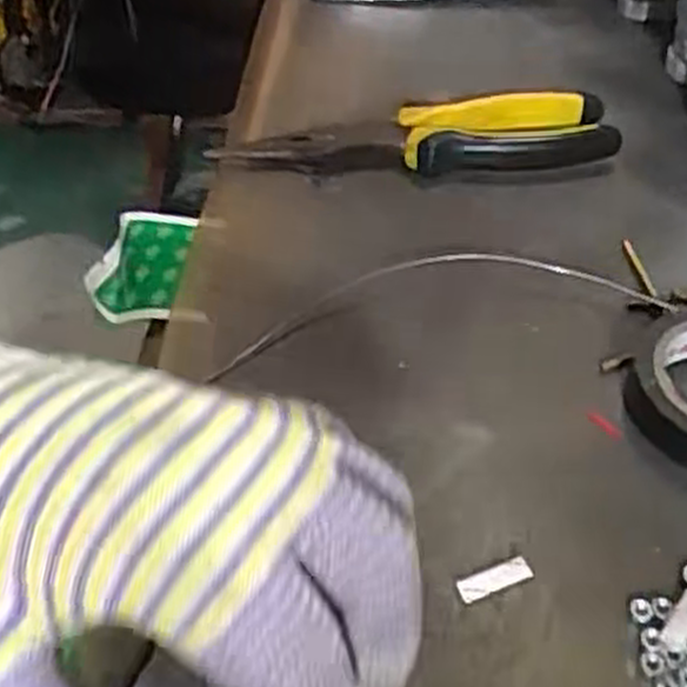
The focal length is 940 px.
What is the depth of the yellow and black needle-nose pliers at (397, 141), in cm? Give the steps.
Opposite edges: (218, 149), (621, 135)
True size across the line of sight ≈ 19.5 cm
Apparent size = √((621 − 218)² + (149 − 135)²) = 403 px
Distance from the camera = focal length × true size ÷ apparent size = 940 × 19.5 ÷ 403 = 45.5 cm
